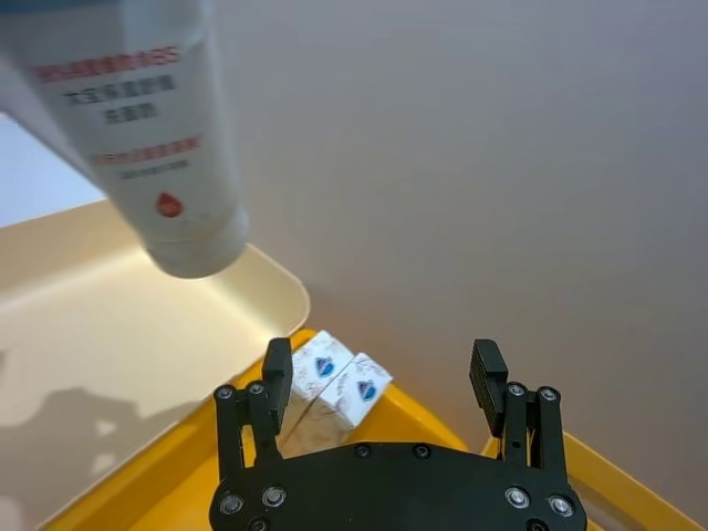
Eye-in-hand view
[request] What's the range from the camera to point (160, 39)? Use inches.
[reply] 5.0 inches
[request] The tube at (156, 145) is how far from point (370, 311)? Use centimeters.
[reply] 28.5 centimeters
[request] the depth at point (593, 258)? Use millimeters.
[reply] 281 millimeters
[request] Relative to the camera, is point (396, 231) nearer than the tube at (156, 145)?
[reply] no
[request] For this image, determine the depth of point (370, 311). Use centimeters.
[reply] 40.6 centimeters
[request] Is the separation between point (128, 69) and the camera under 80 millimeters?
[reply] no
